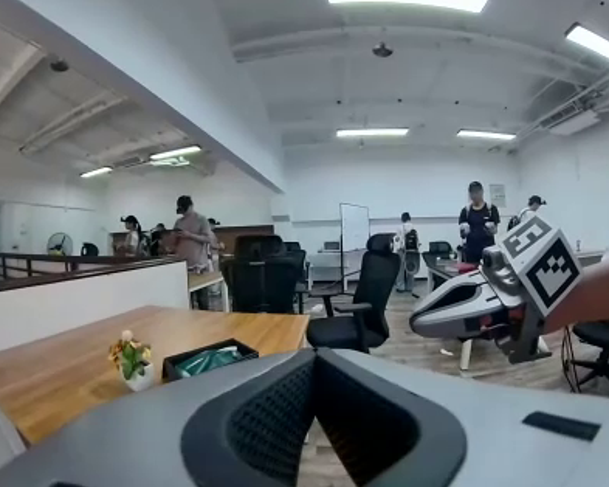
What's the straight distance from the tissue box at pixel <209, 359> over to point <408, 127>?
about 4.26 meters
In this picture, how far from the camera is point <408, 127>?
about 3.52 meters
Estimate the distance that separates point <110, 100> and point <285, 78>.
about 2.91 meters
